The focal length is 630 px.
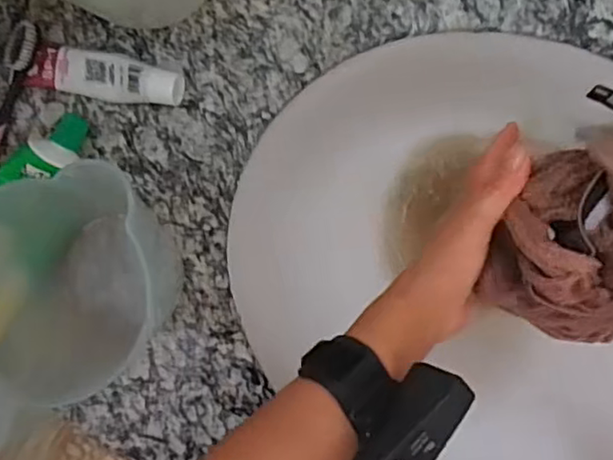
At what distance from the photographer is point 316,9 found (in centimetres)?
39.4

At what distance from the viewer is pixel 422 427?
1.035ft

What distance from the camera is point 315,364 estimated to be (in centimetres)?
36.1

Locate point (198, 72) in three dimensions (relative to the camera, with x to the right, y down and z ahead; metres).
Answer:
(-0.069, -0.101, 0.403)

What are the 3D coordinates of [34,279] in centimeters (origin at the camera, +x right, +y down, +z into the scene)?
(-17.4, 3.2, 40.1)

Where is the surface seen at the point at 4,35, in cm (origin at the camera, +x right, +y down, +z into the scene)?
(-19.1, -12.3, 39.8)

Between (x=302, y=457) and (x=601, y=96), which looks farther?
(x=601, y=96)

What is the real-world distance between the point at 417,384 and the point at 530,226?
11.0 cm

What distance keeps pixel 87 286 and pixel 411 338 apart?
8.31 inches

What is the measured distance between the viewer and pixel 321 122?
0.566 m

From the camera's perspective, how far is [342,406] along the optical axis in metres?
0.342

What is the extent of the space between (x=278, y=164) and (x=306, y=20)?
5.92 inches

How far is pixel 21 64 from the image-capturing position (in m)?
0.397

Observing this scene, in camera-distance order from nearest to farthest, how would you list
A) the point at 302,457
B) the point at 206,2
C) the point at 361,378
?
the point at 302,457 → the point at 361,378 → the point at 206,2

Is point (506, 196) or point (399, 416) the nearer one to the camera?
point (399, 416)

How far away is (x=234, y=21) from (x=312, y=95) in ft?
0.542

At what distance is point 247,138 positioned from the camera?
40.3 cm

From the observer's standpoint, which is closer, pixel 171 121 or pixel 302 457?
pixel 302 457

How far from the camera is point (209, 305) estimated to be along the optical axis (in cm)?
40.5

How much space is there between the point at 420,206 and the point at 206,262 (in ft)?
0.651

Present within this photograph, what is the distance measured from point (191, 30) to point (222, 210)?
116 millimetres

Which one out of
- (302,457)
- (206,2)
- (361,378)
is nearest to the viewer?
(302,457)

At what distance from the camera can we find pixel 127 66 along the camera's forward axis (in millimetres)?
391
